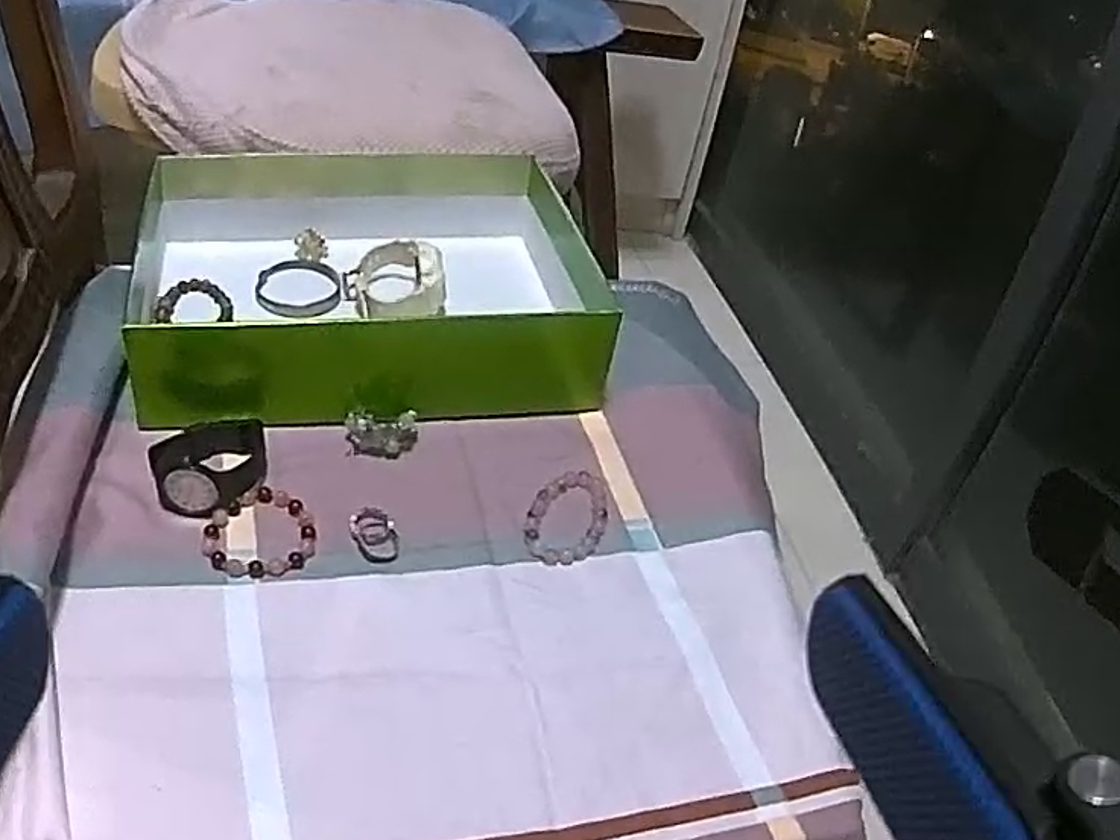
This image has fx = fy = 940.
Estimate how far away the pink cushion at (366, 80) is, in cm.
80.3
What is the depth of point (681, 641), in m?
0.420
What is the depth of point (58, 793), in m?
0.323
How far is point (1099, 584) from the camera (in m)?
0.117
